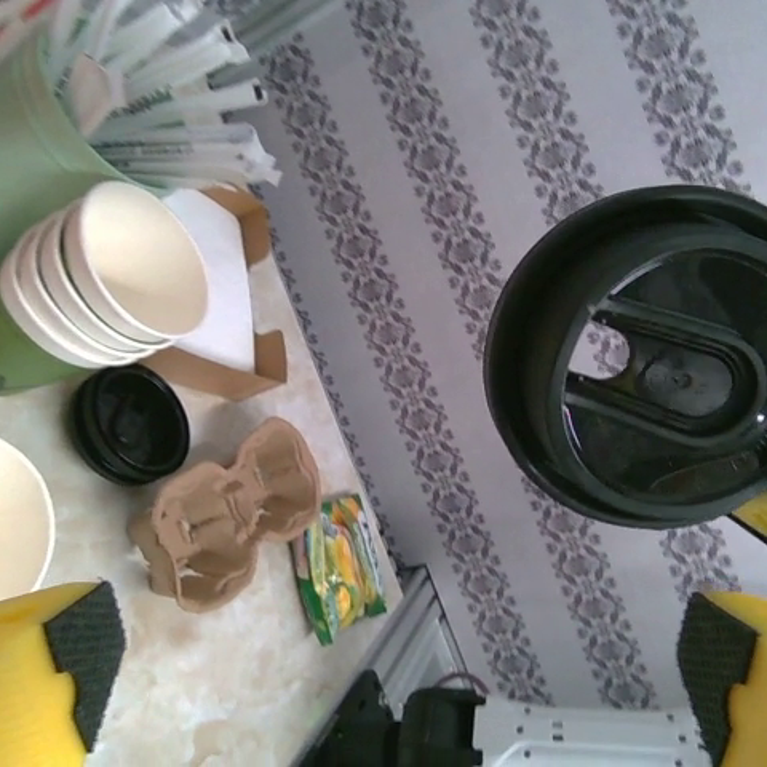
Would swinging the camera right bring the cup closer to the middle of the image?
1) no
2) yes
1
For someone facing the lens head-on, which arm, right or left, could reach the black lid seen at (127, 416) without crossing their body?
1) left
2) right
2
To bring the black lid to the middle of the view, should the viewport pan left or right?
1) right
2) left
2
